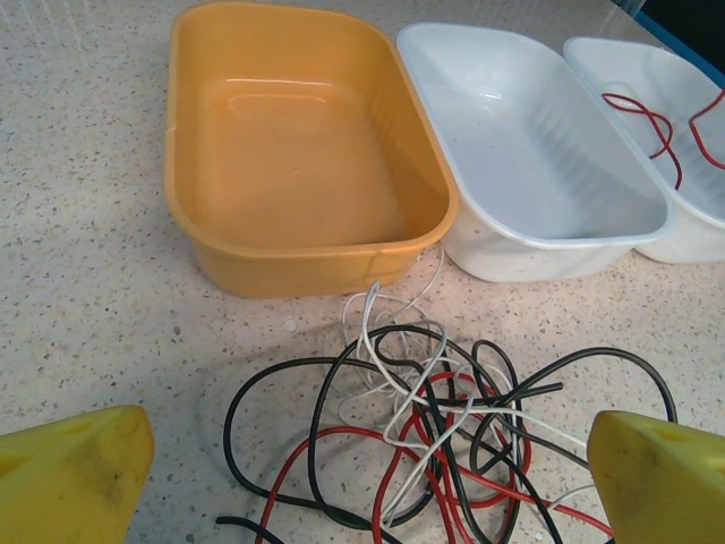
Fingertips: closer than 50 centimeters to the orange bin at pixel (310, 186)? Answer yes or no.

Yes.

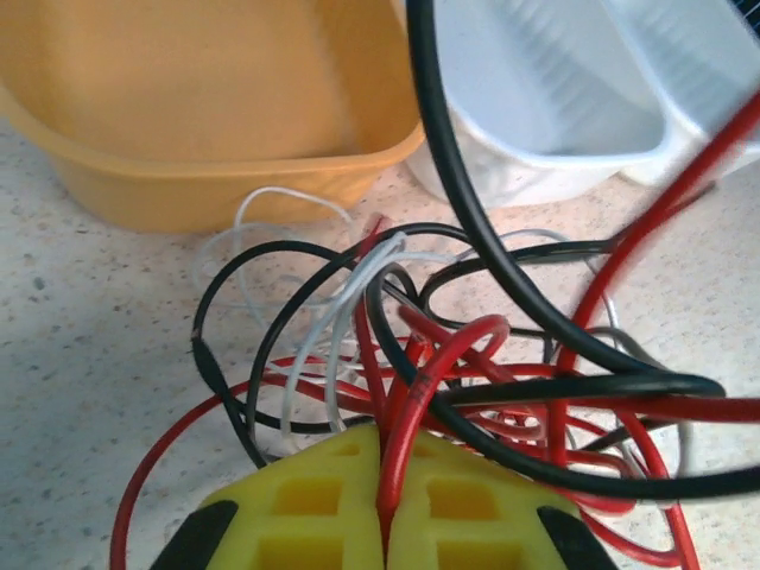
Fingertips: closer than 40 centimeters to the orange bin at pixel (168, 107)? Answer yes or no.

Yes.

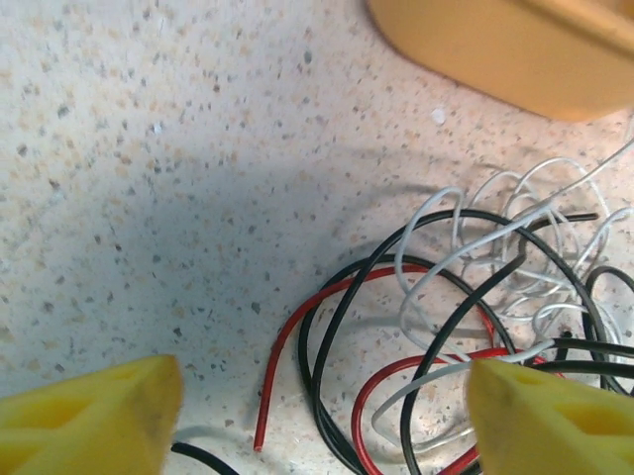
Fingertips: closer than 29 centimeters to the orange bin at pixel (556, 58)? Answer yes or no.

Yes.

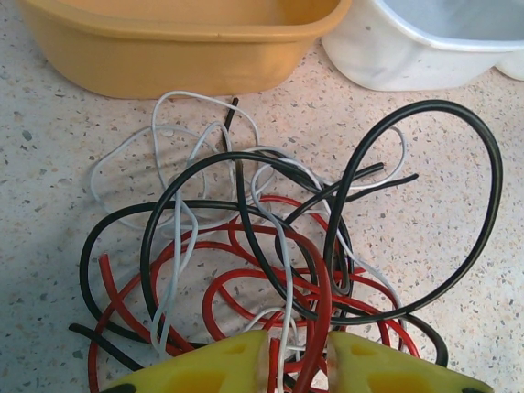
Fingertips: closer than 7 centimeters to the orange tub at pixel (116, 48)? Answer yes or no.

No.

